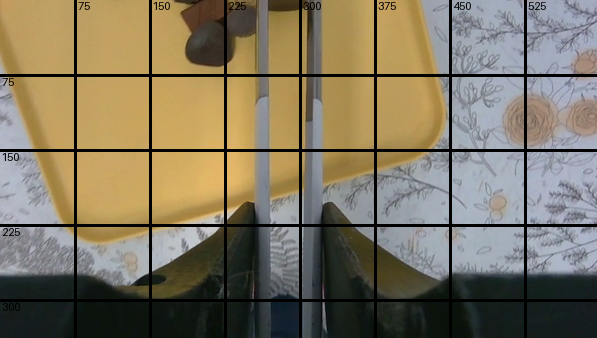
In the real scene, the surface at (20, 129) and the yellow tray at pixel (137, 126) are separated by 3.9 inches, point to point.
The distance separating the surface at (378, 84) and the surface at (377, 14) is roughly 2.0 inches.
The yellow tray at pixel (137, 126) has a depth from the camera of 11.4 inches.
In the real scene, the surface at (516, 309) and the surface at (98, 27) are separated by 12.7 inches, point to point.
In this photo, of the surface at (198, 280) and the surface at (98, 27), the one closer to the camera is the surface at (198, 280).
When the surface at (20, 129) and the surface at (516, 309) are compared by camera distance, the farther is the surface at (20, 129).
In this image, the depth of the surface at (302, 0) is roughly 10.1 inches.
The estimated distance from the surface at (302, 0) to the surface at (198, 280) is 9.1 inches.
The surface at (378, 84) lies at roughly 11.0 inches from the camera.
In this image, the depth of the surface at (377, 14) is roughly 10.7 inches.
